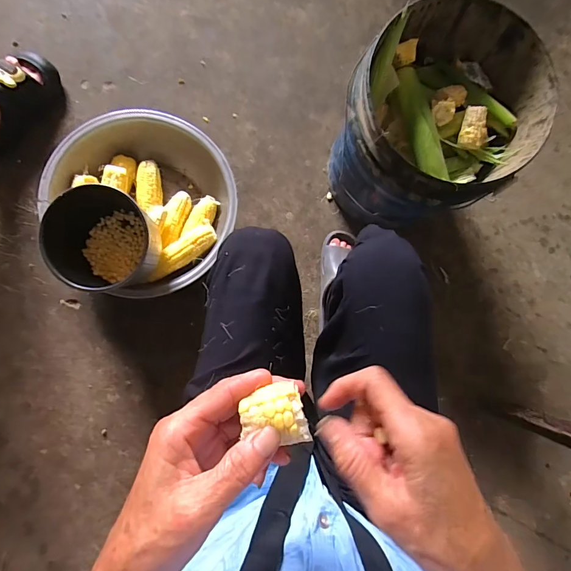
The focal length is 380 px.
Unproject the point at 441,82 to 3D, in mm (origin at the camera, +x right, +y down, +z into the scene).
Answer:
(283, -368, 675)

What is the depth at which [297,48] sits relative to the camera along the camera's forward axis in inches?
34.43

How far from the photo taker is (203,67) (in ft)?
2.824

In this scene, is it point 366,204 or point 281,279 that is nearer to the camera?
point 281,279

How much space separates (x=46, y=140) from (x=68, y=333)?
418mm

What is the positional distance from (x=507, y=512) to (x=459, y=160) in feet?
2.688

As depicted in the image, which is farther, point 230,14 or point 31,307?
point 230,14

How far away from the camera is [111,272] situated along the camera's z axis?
71.3 cm

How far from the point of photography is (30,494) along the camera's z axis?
2.507 feet

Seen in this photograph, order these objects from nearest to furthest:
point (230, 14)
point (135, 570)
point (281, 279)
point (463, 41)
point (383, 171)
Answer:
point (135, 570)
point (281, 279)
point (383, 171)
point (463, 41)
point (230, 14)

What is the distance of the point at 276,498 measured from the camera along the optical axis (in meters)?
0.383

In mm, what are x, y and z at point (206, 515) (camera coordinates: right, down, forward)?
(-43, 125, 205)

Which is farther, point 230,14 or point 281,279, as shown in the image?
point 230,14

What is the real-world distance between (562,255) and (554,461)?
496 millimetres

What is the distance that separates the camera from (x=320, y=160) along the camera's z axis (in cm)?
86.4

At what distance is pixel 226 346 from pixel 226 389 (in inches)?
7.81

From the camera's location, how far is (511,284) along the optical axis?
34.67 inches

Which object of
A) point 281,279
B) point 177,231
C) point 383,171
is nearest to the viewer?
point 281,279

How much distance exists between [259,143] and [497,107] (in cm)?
48.0

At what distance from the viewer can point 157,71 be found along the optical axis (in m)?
0.855

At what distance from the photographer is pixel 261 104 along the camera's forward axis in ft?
2.846

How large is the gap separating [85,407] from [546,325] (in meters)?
1.055

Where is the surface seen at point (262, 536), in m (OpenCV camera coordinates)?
(-0.022, 0.235, 0.353)
